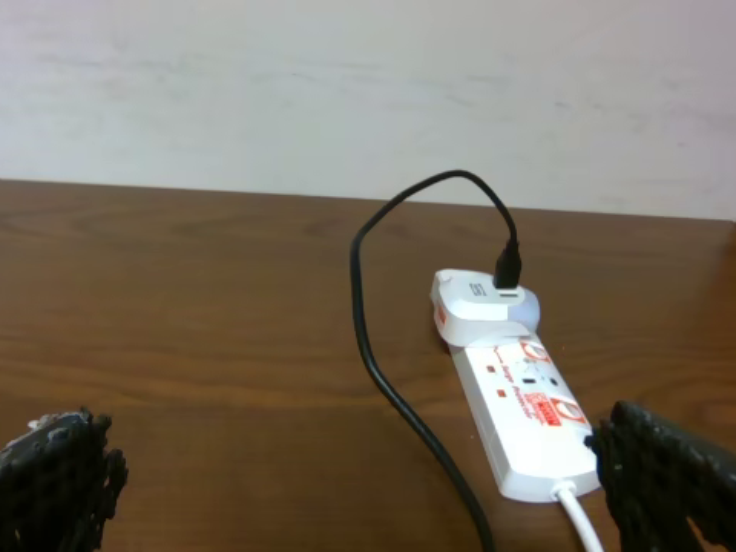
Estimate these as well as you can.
Looking through the camera, the white adapter near [483, 299] is about 34 centimetres away.
The left-right offset of the white adapter near [483, 299] with respect to the end effector is 10 centimetres to the right.
